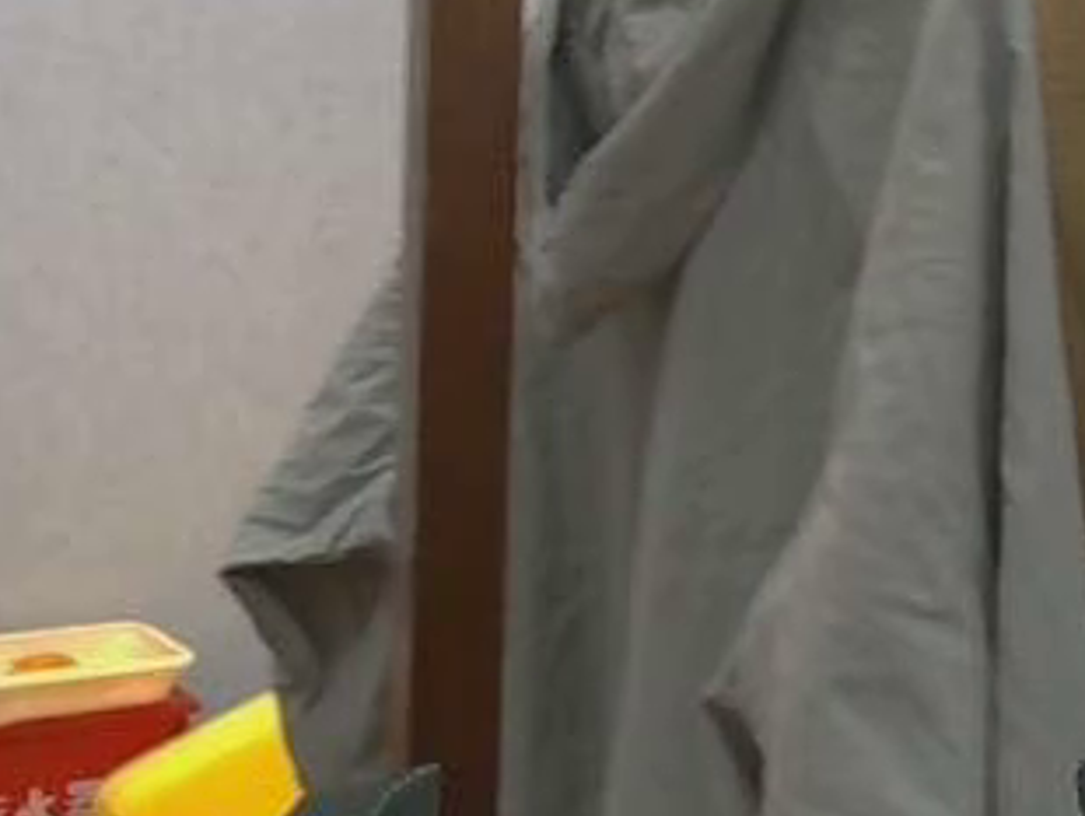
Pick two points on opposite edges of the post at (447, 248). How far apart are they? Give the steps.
Real span ≈ 3.8 cm
Edges: (408, 247), (513, 250)
Span in pixels = √((513 - 408)² + (250 - 247)²) = 105 px
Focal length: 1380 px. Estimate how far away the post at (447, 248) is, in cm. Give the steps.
Distance from the camera = focal length × real span / span in pixels = 1380 × 3.8 / 105 = 49.9 cm
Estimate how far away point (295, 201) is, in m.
2.077
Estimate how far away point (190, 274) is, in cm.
198.0
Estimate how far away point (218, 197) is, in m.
1.998
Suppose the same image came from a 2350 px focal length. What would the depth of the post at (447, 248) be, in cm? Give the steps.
Distance from the camera = focal length × real span / span in pixels = 2350 × 3.8 / 105 = 85.0 cm
